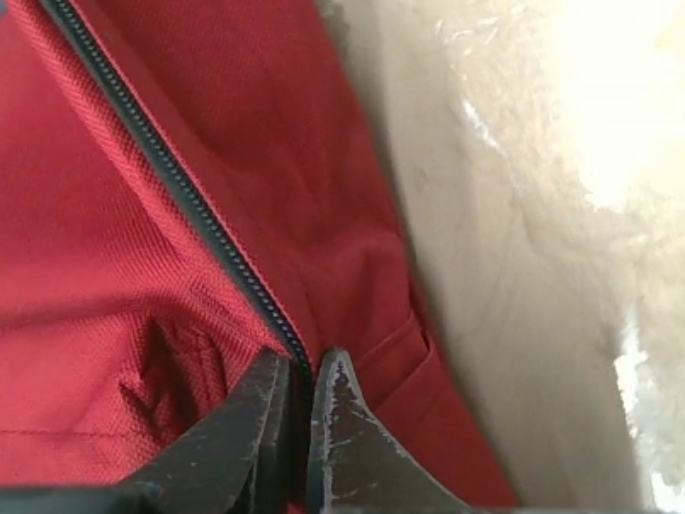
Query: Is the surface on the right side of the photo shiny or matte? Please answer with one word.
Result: Shiny
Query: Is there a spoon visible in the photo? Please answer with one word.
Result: No
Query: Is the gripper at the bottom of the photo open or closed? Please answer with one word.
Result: Closed
Query: The black zipper located at column 131, row 113 or point column 672, row 363, farther from camera?
Result: Point column 672, row 363.
